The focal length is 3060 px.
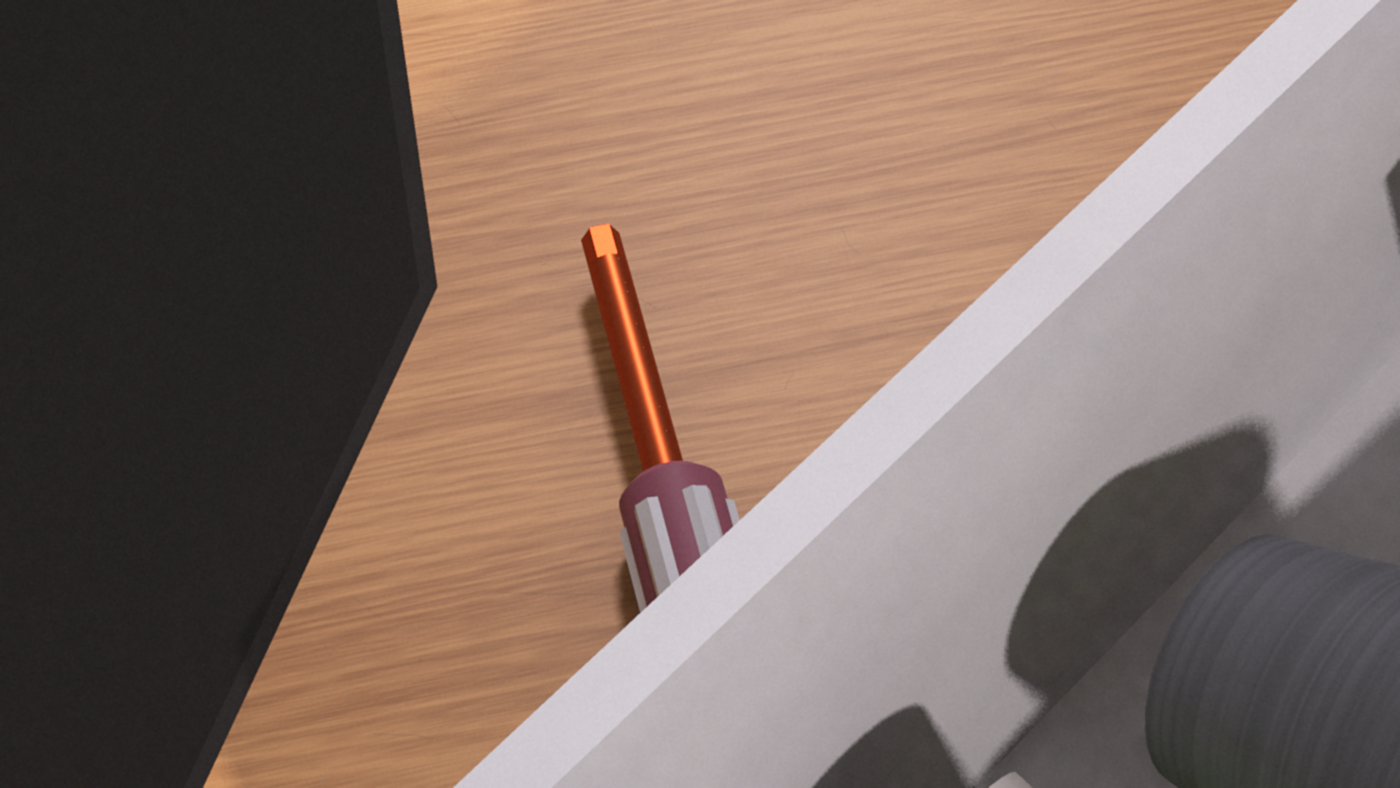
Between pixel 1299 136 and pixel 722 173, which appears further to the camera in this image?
pixel 722 173

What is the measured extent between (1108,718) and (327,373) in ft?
0.663

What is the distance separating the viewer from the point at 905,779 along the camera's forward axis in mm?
624

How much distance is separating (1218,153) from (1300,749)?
0.354ft

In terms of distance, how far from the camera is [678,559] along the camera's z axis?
677 mm

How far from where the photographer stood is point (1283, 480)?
2.338 feet

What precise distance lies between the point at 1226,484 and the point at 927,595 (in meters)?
0.139

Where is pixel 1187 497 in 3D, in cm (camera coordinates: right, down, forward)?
(10.6, 2.3, 66.6)

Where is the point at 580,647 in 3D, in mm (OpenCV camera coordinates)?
(-27, 57, 693)

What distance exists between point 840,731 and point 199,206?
0.163m

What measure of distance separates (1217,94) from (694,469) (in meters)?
0.177

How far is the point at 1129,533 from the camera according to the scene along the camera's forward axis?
647mm

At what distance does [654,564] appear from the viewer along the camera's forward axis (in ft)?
2.224

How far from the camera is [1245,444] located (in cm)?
67.7

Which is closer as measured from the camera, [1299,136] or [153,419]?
[153,419]

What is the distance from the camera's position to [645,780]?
20.13 inches

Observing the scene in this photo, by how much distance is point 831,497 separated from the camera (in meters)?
0.512

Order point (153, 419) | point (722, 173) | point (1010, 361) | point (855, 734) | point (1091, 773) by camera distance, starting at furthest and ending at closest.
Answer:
point (722, 173), point (1091, 773), point (855, 734), point (1010, 361), point (153, 419)

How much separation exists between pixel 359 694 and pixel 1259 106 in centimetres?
25.0

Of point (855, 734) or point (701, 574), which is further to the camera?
point (855, 734)

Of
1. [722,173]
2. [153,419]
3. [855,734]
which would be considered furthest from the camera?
[722,173]

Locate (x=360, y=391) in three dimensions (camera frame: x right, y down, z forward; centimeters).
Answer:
(-6.7, 0.0, 60.4)

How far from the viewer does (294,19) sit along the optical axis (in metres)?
0.517
